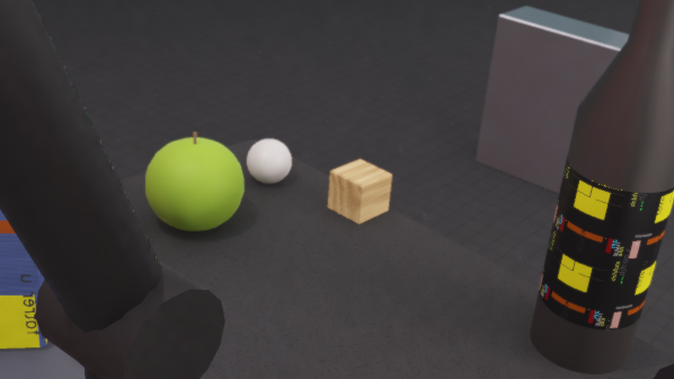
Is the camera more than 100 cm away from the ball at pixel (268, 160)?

No.

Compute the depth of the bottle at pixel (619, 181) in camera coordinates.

55.5 cm.

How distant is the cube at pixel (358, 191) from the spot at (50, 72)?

47.6 cm.

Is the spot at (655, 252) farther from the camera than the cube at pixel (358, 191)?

No.

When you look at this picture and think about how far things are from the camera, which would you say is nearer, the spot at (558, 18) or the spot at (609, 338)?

The spot at (609, 338).

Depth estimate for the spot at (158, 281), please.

41.0 cm.

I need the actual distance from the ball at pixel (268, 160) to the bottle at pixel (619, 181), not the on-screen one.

36.8 cm.

